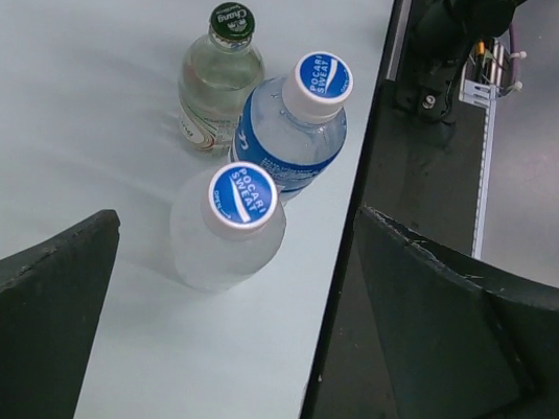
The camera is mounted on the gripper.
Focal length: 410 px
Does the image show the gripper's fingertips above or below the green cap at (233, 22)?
Below.
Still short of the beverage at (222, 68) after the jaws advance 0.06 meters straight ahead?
Yes.
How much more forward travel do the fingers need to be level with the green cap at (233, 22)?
About 0.141 meters.
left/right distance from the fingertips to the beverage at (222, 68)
Left: 0.010 meters.
